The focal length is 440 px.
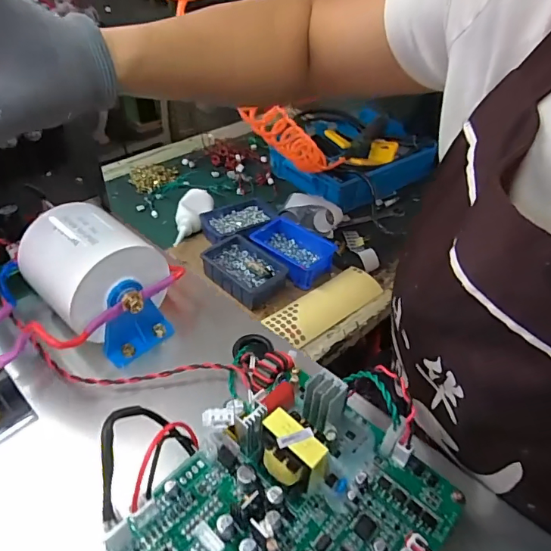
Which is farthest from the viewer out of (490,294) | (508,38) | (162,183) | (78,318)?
(162,183)

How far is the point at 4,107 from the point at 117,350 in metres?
0.16

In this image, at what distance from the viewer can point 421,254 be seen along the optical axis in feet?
0.91

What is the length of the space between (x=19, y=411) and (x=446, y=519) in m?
0.25

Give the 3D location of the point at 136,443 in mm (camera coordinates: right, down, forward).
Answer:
(-117, 141, 371)

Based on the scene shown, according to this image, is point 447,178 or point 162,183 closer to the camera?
point 447,178

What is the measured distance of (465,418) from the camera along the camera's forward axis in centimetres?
24.4

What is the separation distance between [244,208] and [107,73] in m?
0.67

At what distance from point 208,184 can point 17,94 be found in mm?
857

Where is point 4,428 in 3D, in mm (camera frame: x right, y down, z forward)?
(-158, 89, 259)

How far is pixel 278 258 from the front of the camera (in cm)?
81.0

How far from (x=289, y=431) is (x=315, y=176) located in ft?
2.77

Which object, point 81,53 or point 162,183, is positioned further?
point 162,183

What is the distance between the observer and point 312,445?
213 mm

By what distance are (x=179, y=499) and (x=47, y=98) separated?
21.9 cm

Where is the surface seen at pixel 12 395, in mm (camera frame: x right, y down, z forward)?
(-159, 72, 267)

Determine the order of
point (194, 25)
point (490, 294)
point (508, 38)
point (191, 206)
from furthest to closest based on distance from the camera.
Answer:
point (191, 206)
point (194, 25)
point (508, 38)
point (490, 294)

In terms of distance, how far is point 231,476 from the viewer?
22.9 centimetres

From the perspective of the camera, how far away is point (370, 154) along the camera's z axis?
1136 millimetres

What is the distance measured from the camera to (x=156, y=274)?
12.21 inches

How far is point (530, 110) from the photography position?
0.746ft

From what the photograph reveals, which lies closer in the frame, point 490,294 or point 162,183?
point 490,294

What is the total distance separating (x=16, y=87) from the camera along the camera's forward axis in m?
0.22
